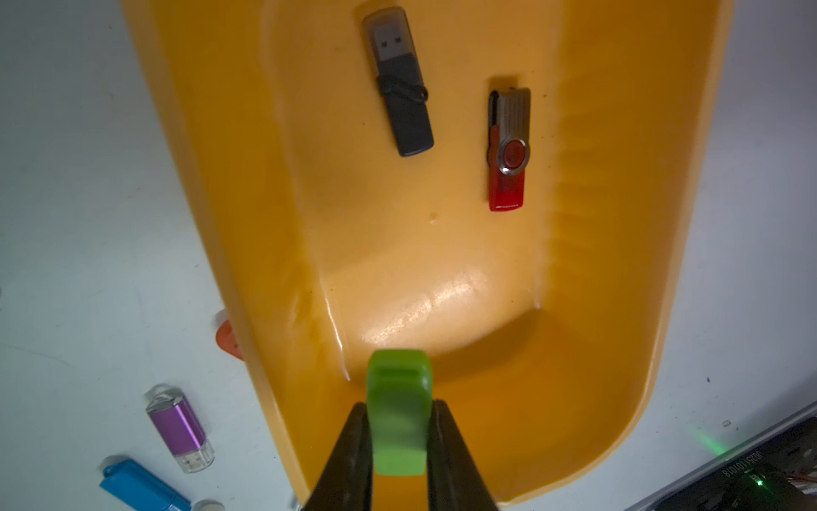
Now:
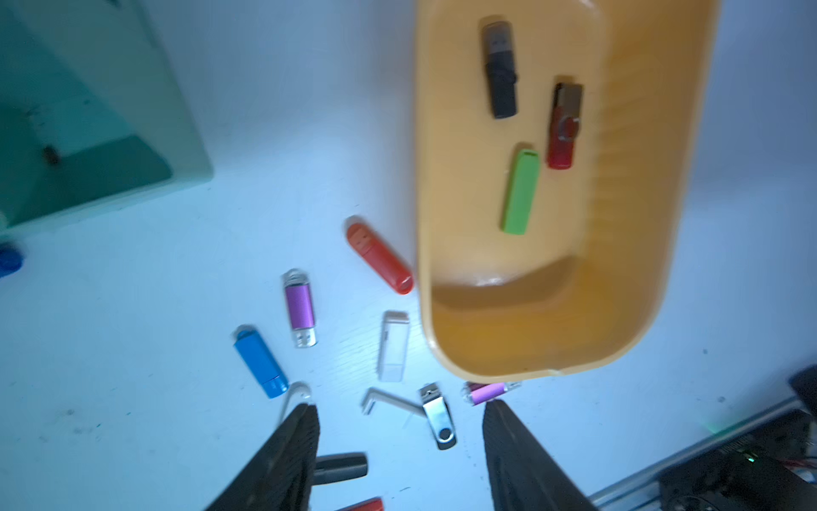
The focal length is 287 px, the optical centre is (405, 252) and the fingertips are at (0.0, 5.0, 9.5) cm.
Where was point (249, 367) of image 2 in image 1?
[128, 504]
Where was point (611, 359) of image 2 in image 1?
[586, 470]
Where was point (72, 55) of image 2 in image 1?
out of view
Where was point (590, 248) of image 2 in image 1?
[558, 302]
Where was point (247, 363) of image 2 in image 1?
[126, 501]
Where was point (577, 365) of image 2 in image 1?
[536, 488]
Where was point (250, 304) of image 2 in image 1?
[112, 431]
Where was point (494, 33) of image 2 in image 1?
[382, 27]
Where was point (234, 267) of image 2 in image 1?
[73, 396]
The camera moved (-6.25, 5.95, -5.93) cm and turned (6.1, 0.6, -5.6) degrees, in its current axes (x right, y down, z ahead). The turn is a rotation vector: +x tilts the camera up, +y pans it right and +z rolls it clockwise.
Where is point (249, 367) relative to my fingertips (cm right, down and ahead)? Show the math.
In image 1: (128, 504)
Lens distortion: small
Without the rotation = (128, 504) rotated by (-6.1, -0.6, 5.6) degrees = (65, 534)
Shift in x = 65 - 249 = -184 px
Pixels from centre = 65 - 405 = -340 px
Depth = (focal length · move right - pixels from centre · move ahead) / shift = (287 · (-6.25) - (-340) · (-5.93)) / (-184) = (-1793.75 - 2016.2) / (-184) = -3809.95 / (-184) = 20.7 cm
Right of the camera ≈ -11.3 cm
Down from the camera ≈ 7.8 cm
From the fingertips = (right, down, depth) - fingertips = (-11.3, 7.8, 20.7) - (0.0, 5.0, 9.5) = (-11.3, 2.8, 11.2) cm
If I closed now, would that point be between the fingertips? no
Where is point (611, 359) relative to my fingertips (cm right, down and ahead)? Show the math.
In image 1: (586, 470)
Lens distortion: small
Without the rotation = (586, 470) rotated by (-6.1, -0.6, 5.6) degrees = (574, 540)
Shift in y = 540 - 359 = 181 px
Pixels from centre = 540 - 252 = 288 px
Depth = (focal length · move down - pixels from centre · move ahead) / shift = (287 · 5.95 - 288 · (-5.93)) / 181 = (1707.65 - (-1707.84)) / 181 = 3415.49 / 181 = 18.9 cm
Right of the camera ≈ 13.6 cm
Down from the camera ≈ 6.6 cm
From the fingertips = (right, down, depth) - fingertips = (13.6, 6.6, 18.9) - (0.0, 5.0, 9.5) = (13.6, 1.6, 9.4) cm
If I closed now, would that point be between the fingertips? no
